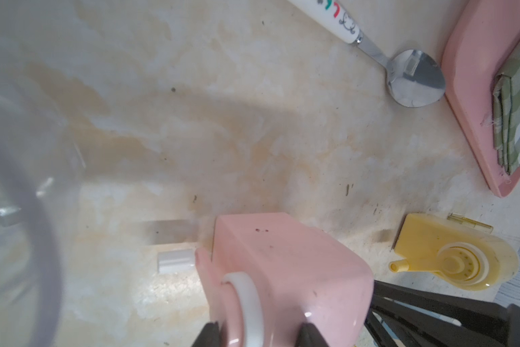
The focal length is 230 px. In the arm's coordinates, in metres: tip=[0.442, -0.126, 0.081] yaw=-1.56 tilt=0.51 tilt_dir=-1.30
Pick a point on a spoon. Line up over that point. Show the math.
Spoon: pixel (414, 73)
Going straight down, the gripper lands at: (249, 323)
Gap right in the image ≈ 0.168 m
Gap up in the image ≈ 0.103 m
Image right, in the arm's axes = (cos(yaw), sin(yaw)) = (cos(-1.56), sin(-1.56)) = (0.011, -1.000)
Image up, in the arm's axes = (-sin(yaw), cos(yaw)) = (1.000, 0.011)
Move = gap right × image right + gap up × image up = 0.168 × (0.011, -1.000) + 0.103 × (1.000, 0.011) = (0.105, -0.167) m
Target = tip + move = (0.442, -0.126) + (0.105, -0.167) = (0.547, -0.293) m
Distance to move = √(0.105² + (-0.167)²) = 0.197 m
Lined up before moving (within 0.02 m)? 0.197 ≥ 0.02, so no
